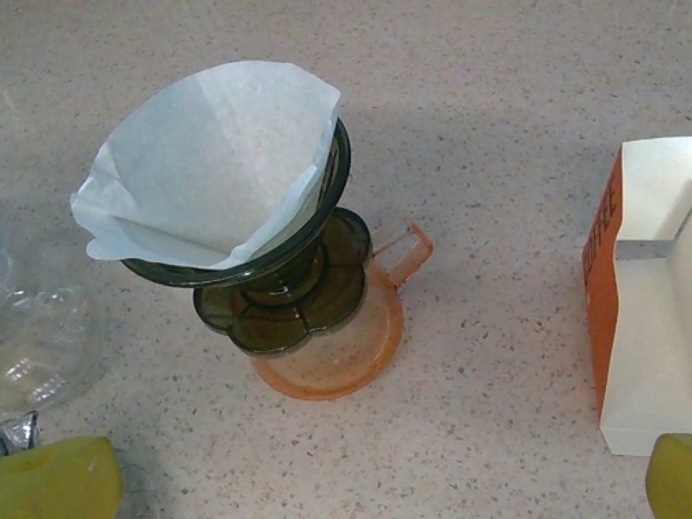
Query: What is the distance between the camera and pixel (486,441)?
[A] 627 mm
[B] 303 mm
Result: B
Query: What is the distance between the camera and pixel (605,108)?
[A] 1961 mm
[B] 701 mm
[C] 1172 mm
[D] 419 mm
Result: D
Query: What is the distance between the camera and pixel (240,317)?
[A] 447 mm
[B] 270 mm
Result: B
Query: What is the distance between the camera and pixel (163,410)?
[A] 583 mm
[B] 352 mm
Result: B
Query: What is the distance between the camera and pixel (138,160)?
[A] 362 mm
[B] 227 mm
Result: B
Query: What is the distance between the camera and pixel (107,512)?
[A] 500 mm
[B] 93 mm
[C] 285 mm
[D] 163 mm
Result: B
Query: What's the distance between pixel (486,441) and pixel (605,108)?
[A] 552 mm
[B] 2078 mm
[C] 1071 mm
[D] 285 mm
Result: D
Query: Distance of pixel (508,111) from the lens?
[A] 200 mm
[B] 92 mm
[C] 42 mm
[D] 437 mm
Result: D
